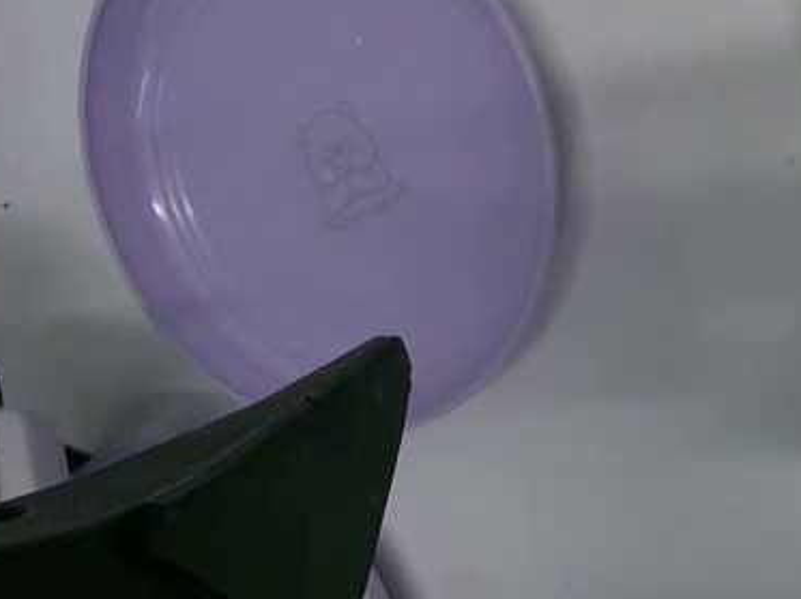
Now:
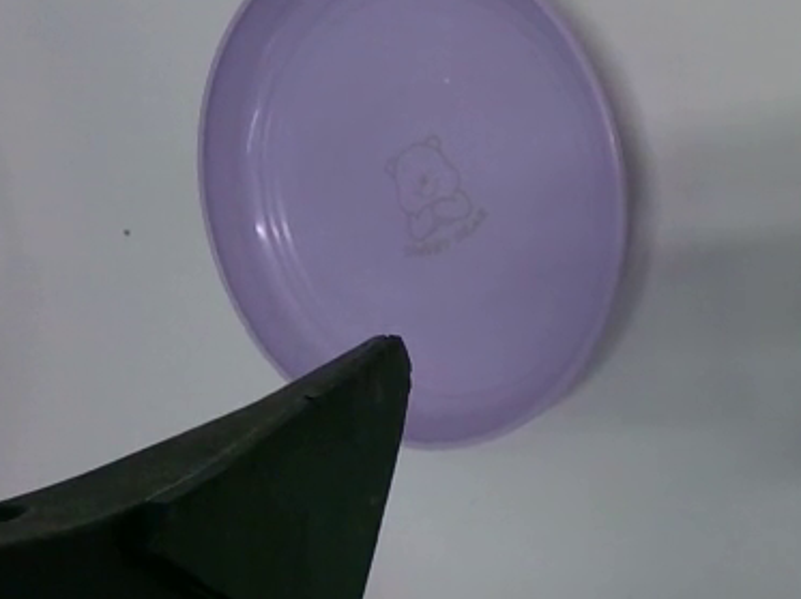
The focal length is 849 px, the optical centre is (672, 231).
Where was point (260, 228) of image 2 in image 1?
[158, 205]
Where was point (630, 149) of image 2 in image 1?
[560, 117]
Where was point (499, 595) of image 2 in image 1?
[434, 578]
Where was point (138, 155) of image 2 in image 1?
[14, 121]
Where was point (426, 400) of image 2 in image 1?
hidden
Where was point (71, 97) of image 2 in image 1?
out of view
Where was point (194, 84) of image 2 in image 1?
[73, 43]
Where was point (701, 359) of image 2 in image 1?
[639, 337]
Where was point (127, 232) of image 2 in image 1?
[8, 206]
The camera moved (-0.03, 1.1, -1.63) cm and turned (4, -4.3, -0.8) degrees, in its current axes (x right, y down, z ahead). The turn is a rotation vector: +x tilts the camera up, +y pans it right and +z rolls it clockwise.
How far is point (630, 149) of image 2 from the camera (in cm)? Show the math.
Match in image 1: (560, 117)
Lens distortion: small
With the camera's turn undone = (560, 117) rotated by (-4, 4.3, 0.8) degrees = (626, 176)
Shift in y = 176 - 149 = 27 px
Pixels from centre = 176 - 231 = -55 px
Depth = (focal length * move down - pixels from centre * move ahead) / shift = (849 * 1.1 - (-55) * (-1.63)) / 27 = (933.9 - 89.65) / 27 = 844.25 / 27 = 31.3 cm
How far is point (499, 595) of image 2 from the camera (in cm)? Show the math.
Match in image 1: (434, 578)
Lens distortion: small
With the camera's turn undone = (434, 578) rotated by (-4, 4.3, 0.8) degrees = (490, 639)
Shift in y = 639 - 595 = 44 px
Pixels from centre = 639 - 231 = 408 px
Depth = (focal length * move down - pixels from centre * move ahead) / shift = (849 * 1.1 - 408 * (-1.63)) / 44 = (933.9 - (-665.04)) / 44 = 1598.94 / 44 = 36.3 cm
